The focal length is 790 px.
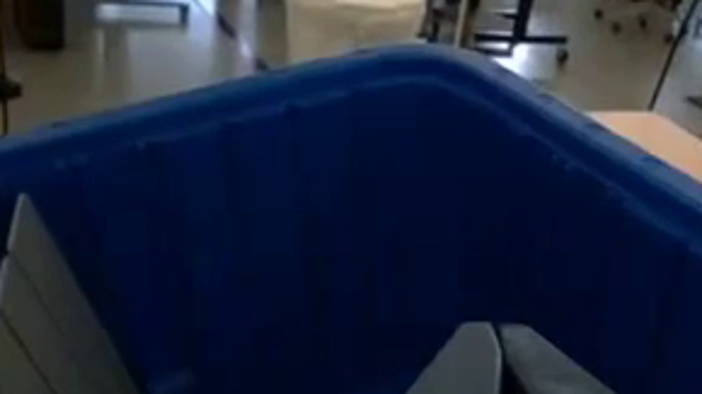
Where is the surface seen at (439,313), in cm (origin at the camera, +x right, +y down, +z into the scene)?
(4.7, 6.1, 40.8)

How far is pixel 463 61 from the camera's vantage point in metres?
0.368

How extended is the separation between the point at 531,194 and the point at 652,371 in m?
0.090

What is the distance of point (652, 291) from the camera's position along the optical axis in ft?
0.932

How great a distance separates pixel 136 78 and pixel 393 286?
3009 millimetres

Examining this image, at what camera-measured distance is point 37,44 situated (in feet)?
11.178

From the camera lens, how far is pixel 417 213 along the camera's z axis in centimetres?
39.0

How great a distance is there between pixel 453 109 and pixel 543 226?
7.2cm

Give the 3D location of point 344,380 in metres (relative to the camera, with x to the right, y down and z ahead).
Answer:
(-0.002, 0.097, 0.412)

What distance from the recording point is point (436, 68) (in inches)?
14.59

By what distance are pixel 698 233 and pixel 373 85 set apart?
0.163 meters

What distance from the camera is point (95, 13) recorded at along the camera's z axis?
390.7 cm

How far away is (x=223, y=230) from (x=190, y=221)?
17mm

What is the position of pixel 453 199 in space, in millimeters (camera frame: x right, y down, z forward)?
(51, 1, 381)

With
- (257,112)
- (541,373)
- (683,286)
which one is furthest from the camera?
(257,112)

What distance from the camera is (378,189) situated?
0.384 metres

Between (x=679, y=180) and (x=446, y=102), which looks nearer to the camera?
(x=679, y=180)

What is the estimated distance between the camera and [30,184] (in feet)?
0.967

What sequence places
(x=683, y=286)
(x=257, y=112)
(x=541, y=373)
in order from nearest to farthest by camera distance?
(x=541, y=373) → (x=683, y=286) → (x=257, y=112)

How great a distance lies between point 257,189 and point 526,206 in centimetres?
11.8

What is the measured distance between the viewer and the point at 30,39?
338.7 cm

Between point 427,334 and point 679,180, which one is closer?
point 679,180
